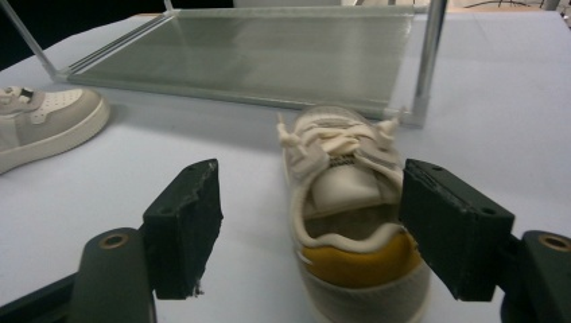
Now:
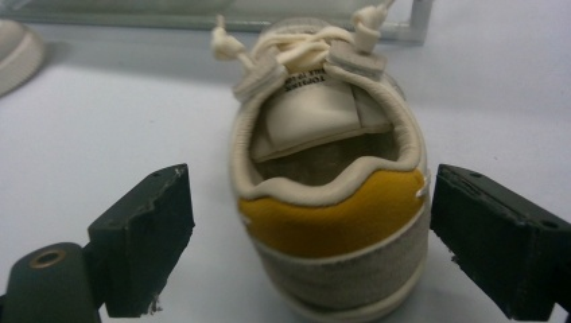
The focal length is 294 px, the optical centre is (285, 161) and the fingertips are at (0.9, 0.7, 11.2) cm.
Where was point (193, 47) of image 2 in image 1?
[233, 117]
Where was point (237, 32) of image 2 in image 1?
[272, 108]
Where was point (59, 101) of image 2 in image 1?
[122, 156]
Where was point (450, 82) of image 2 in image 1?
[445, 160]
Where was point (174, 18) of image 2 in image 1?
[219, 92]
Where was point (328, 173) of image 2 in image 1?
[353, 229]
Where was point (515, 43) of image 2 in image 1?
[494, 132]
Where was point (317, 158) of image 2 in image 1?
[343, 217]
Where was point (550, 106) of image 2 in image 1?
[522, 185]
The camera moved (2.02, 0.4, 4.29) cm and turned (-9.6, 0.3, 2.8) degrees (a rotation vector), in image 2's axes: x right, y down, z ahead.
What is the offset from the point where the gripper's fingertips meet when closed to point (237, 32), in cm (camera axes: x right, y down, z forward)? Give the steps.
Match in image 1: (272, 108)
Lens distortion: small
With the camera's turn undone = (272, 108) rotated by (9.6, -0.3, -2.8) degrees = (266, 56)
Disparity in x = 266 - 237 = 29 px
Pixels from centre = 266 - 285 = -19 px
Depth = (focal length * move right - pixels from centre * move ahead) / disparity = (294 * 2.02 - (-19) * 4.29) / 29 = (593.88 - (-81.51)) / 29 = 675.39 / 29 = 23.3 cm
Right of the camera = (x - centre x) * depth / focal length = (237 - 285) * 23.3 / 294 = -3.8 cm
Down from the camera = (y - centre y) * depth / focal length = (32 - 161) * 23.3 / 294 = -10.2 cm
From the fingertips = (right, down, depth) - fingertips = (-3.8, -10.2, 23.3) - (0.9, 0.7, 11.2) = (-4.7, -10.9, 12.1) cm
Between the fingers? no
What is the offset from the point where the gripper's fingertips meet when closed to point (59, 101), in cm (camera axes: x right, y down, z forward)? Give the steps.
Match in image 1: (122, 156)
Lens distortion: small
With the camera's turn undone = (122, 156) rotated by (9.6, -0.3, -2.8) degrees = (116, 114)
Disparity in x = 116 - 59 = 57 px
Pixels from centre = 116 - 285 = -169 px
Depth = (focal length * move right - pixels from centre * move ahead) / disparity = (294 * 2.02 - (-169) * 4.29) / 57 = (593.88 - (-725.01)) / 57 = 1318.89 / 57 = 23.1 cm
Right of the camera: about -17.9 cm
Down from the camera: about -4.8 cm
From the fingertips = (right, down, depth) - fingertips = (-17.9, -4.8, 23.1) - (0.9, 0.7, 11.2) = (-18.8, -5.5, 11.9) cm
Between the fingers? no
